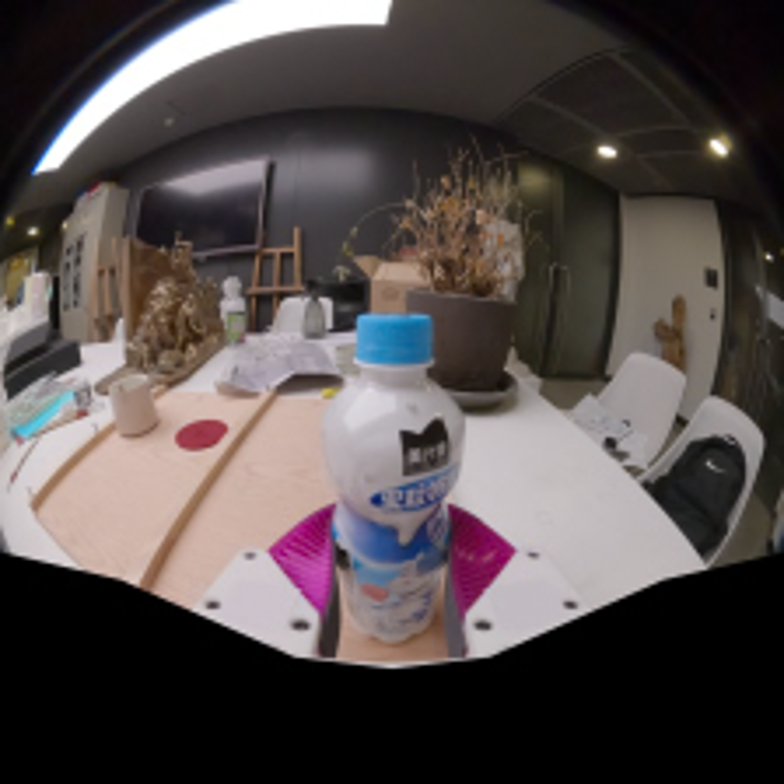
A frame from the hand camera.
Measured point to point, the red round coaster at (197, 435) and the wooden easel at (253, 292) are 2286 mm apart.
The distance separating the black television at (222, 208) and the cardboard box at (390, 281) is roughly 2248 mm.
